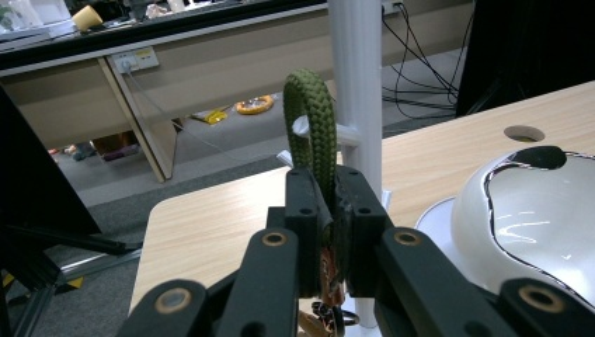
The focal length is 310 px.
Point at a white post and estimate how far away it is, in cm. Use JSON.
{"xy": [354, 14], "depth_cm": 11.1}
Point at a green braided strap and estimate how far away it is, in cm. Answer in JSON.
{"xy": [306, 96], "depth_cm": 9.2}
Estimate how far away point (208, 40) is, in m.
1.330
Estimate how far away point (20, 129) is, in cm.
85.8
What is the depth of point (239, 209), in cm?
40.0
